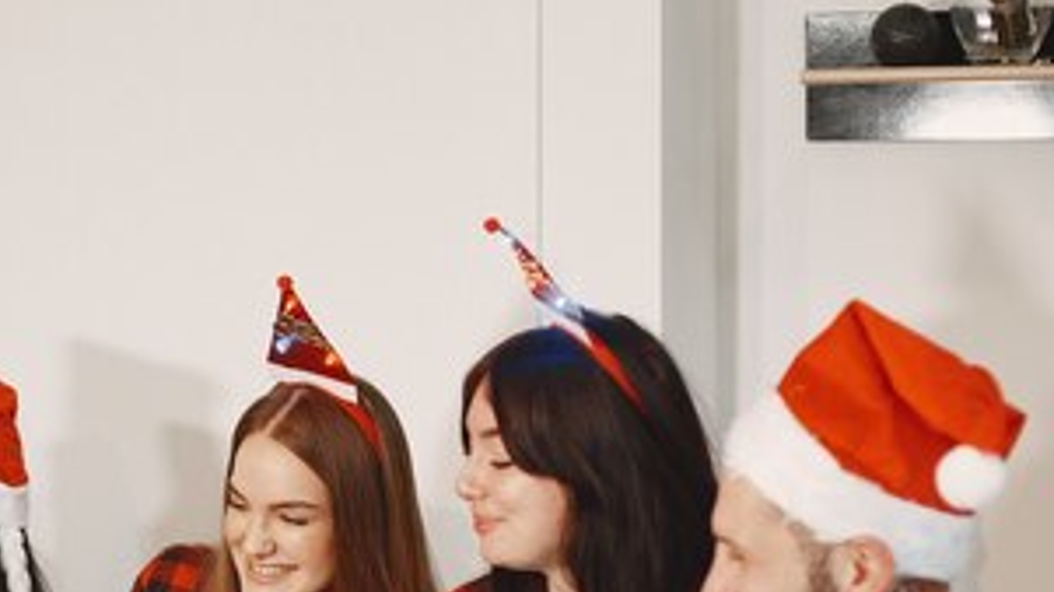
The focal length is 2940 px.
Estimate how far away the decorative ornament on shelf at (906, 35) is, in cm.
315.8
